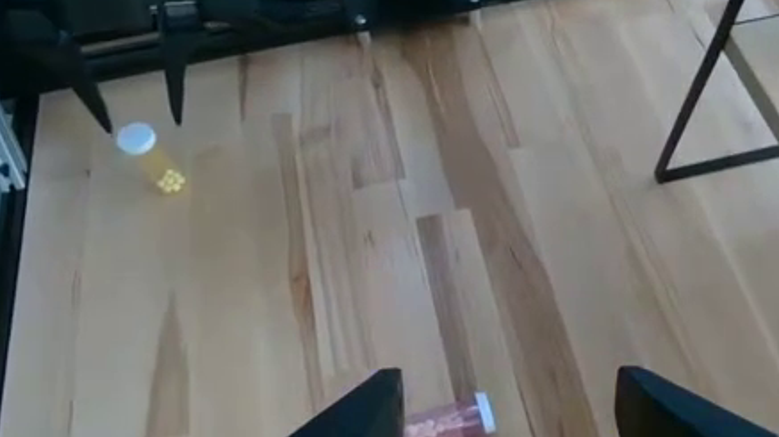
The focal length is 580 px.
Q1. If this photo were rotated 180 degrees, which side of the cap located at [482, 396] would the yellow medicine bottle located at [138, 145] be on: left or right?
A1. Right

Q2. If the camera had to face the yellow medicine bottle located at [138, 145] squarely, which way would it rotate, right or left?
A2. Left

